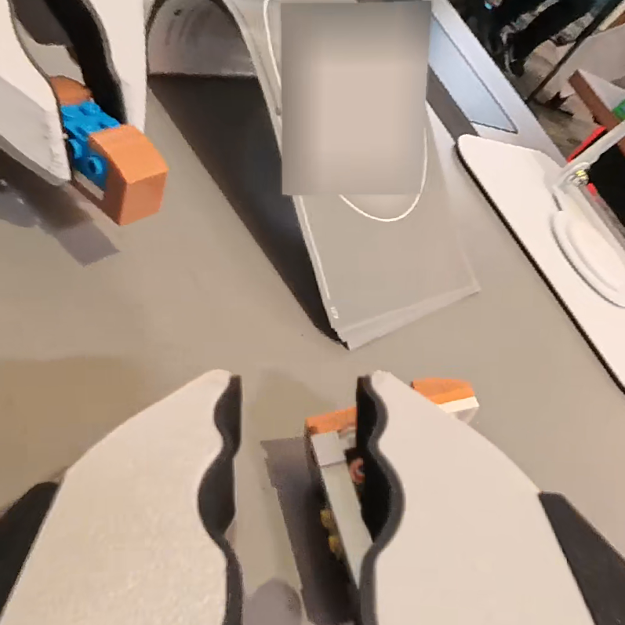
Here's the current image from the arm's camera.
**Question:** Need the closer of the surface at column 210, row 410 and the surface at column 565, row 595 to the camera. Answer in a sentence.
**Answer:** Of the surface at column 565, row 595 and the surface at column 210, row 410, the one nearer the lens is the surface at column 565, row 595.

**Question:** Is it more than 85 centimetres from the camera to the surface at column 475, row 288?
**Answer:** No

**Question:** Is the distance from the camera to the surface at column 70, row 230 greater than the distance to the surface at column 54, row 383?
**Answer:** Yes

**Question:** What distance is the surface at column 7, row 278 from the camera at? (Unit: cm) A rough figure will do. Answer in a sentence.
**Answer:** The depth of the surface at column 7, row 278 is 18 centimetres.

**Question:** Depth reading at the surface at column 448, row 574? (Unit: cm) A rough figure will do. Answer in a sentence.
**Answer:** From where the picture was taken, the surface at column 448, row 574 is about 8 centimetres away.

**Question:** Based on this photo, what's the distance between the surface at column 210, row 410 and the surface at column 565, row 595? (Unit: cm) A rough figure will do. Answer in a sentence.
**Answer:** The vector from the surface at column 210, row 410 to the surface at column 565, row 595 has a length of 6 centimetres.

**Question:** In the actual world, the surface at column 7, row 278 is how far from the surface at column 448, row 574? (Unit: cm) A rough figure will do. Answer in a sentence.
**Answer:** The surface at column 7, row 278 and the surface at column 448, row 574 sit about 15 centimetres from each other.

